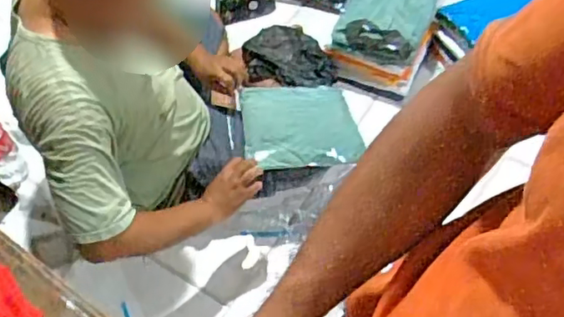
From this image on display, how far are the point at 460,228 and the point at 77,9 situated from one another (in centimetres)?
91.3

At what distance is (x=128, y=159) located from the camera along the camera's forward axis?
1.248m

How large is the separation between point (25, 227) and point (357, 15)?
1.079 metres

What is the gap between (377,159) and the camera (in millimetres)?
424

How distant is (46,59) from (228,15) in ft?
3.176

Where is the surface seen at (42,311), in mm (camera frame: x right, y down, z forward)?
(-246, 157, 599)

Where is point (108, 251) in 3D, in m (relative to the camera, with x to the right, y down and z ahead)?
(-0.334, 0.179, 1.120)

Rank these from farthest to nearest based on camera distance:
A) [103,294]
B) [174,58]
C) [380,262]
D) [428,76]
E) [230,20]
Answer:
[230,20] → [428,76] → [174,58] → [103,294] → [380,262]

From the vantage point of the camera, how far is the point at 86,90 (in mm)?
1074

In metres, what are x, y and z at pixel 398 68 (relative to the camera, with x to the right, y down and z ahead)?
(0.347, -0.268, 1.740)

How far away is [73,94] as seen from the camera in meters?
1.067

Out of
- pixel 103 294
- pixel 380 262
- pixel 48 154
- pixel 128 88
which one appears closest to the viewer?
pixel 380 262

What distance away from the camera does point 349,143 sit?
4.870 ft

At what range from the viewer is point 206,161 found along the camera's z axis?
4.747 ft

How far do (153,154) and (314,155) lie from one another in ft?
1.270

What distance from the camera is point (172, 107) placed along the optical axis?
52.75 inches

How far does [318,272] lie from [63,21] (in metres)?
0.866

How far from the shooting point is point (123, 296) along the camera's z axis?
140.6 centimetres

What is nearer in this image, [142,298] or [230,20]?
[142,298]

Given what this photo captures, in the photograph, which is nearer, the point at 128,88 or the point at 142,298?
the point at 128,88

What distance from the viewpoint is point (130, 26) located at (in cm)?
129.2

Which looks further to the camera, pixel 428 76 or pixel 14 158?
pixel 428 76

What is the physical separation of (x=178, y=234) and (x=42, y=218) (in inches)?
20.36
